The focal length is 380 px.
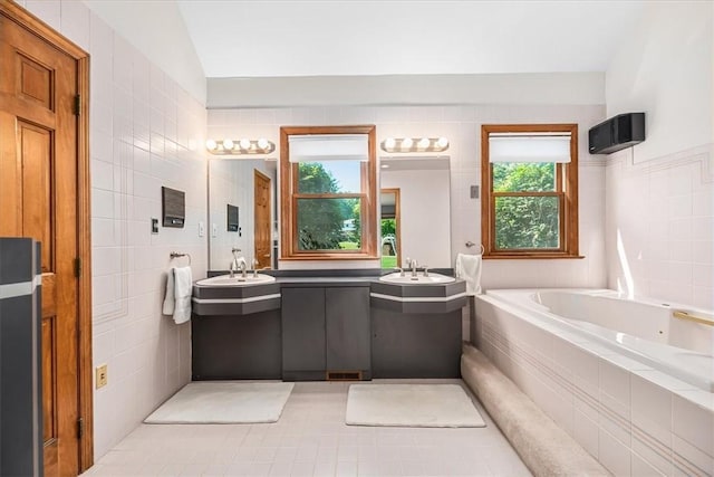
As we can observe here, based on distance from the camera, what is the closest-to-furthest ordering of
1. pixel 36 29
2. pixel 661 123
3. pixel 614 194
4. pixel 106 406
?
pixel 36 29 < pixel 106 406 < pixel 661 123 < pixel 614 194

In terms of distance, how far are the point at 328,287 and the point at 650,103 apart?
105 inches

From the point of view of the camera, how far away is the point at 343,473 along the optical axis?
1776 millimetres

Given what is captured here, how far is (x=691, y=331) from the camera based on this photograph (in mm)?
2207

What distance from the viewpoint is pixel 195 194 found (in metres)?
2.99

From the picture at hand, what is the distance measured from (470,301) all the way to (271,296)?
1666 mm

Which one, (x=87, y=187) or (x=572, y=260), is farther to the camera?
(x=572, y=260)

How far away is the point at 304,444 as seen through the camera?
2.04 metres

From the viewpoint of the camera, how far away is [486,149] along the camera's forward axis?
10.5 ft

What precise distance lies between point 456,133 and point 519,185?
0.73m

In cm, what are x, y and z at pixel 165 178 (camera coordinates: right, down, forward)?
(-128, -40, 253)

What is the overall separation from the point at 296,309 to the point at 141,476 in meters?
1.38

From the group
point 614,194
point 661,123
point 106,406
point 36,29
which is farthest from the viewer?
point 614,194

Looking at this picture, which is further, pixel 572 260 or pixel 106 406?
pixel 572 260

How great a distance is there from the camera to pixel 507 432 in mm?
2008

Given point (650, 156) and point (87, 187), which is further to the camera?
point (650, 156)

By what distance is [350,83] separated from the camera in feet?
10.5

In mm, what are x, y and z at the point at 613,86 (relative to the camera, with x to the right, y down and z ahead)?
(2084, -1235, 3066)

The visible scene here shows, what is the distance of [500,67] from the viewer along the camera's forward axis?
3.13 meters

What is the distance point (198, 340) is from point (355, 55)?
8.52ft

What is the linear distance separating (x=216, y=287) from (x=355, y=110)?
5.96ft

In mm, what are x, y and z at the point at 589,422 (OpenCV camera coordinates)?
(991, 784, 1605)

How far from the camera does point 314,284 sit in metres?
2.90
